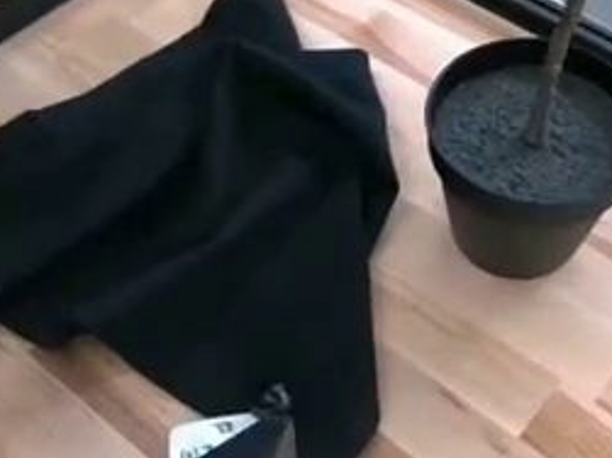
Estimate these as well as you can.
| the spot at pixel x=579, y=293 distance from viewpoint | 46 centimetres |
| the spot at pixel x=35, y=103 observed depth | 60 centimetres |
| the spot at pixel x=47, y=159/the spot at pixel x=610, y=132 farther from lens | The spot at pixel x=47, y=159 |
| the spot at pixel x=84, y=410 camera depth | 45 centimetres |
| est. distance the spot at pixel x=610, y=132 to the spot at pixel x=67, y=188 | 32 centimetres |
